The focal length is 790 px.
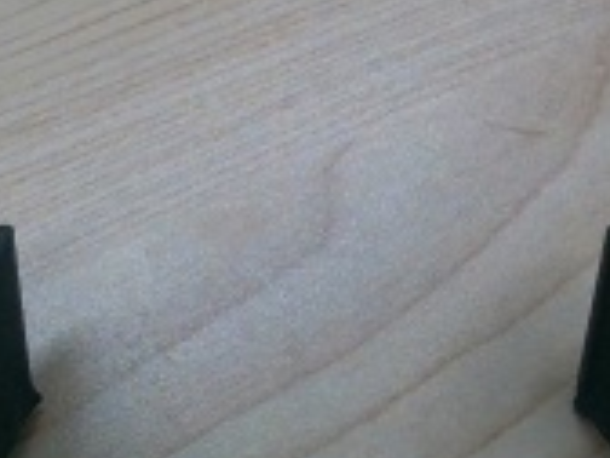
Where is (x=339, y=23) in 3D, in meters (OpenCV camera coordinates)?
(0.005, -0.034, 0.135)

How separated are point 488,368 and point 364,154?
37mm

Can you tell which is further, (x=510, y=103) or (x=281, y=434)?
(x=510, y=103)

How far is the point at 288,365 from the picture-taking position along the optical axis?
10.4 centimetres

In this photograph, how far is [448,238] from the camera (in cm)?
11.6

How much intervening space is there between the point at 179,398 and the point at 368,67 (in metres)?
0.062

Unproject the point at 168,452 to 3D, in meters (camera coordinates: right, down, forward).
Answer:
(-0.017, 0.028, 0.097)

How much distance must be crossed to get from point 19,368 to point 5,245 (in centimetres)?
1.5

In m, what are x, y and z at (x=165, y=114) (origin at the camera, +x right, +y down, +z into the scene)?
(-0.022, -0.017, 0.123)

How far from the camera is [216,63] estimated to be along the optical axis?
12.9cm

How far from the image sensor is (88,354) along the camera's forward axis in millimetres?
103

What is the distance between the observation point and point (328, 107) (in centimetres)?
12.6

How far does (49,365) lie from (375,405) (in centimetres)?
4.4

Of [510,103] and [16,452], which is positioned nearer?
[16,452]

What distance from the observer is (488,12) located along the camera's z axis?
0.453 ft

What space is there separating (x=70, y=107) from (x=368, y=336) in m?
0.058

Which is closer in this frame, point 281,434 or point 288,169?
point 281,434

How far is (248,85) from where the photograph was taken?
5.01 inches

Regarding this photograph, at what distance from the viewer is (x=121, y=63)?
0.418ft

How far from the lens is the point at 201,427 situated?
0.099 meters
